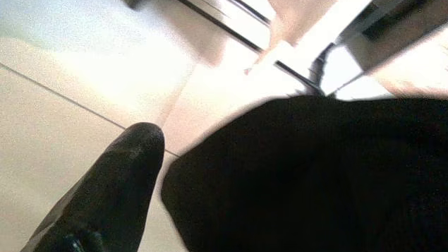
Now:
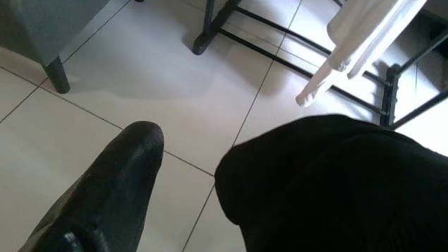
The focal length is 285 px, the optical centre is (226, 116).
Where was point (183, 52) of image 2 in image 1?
[117, 4]
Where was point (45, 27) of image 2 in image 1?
out of view
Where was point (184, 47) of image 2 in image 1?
out of view
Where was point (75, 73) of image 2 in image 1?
out of view
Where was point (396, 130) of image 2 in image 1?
hidden
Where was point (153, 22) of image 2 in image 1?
out of view
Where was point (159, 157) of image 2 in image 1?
on the gripper
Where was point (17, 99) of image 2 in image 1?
out of view
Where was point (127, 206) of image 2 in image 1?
on the gripper
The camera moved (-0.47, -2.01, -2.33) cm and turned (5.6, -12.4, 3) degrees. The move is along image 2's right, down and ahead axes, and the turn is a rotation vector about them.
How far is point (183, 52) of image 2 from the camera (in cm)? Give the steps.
Same point in image 1: (117, 4)
Lens distortion: small
Corrected for the turn = (117, 4) rotated by (-5.6, 12.4, -3) degrees = (181, 44)
Shift in y = 44 − 52 = -8 px, too small to triangulate
Depth ≈ 87.8 cm
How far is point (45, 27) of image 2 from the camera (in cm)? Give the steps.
Same point in image 1: out of view, so can't triangulate
Depth ≈ 48.5 cm
